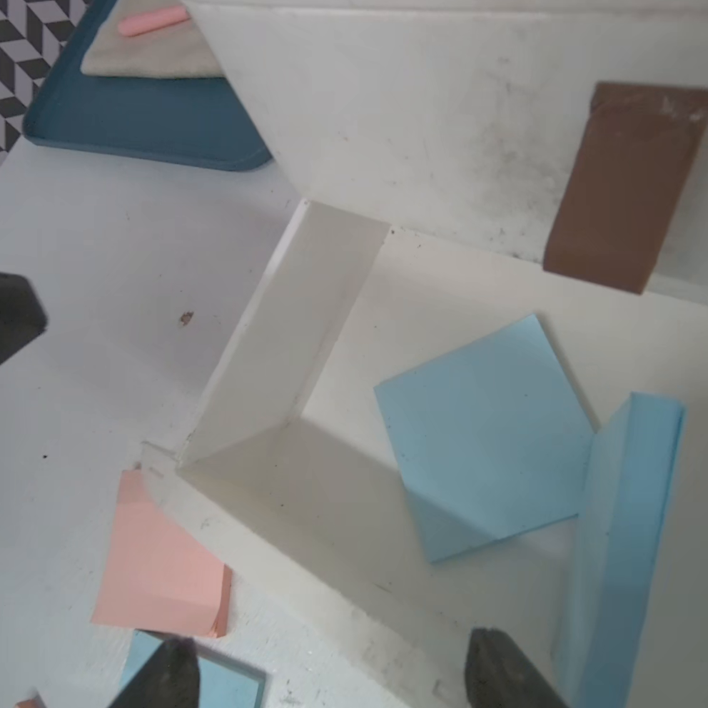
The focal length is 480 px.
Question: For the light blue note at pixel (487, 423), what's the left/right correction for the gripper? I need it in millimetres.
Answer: right: 80

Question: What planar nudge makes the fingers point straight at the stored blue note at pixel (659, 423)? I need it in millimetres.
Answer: right: 82 / up: 28

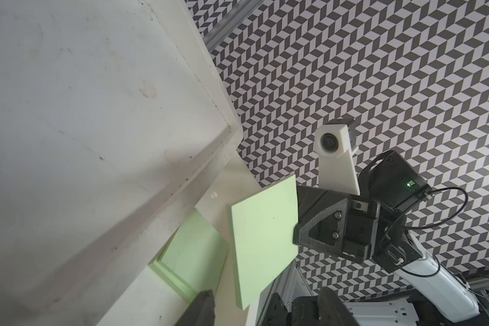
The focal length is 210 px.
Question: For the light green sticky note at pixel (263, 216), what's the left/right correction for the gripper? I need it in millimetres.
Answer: right: 6

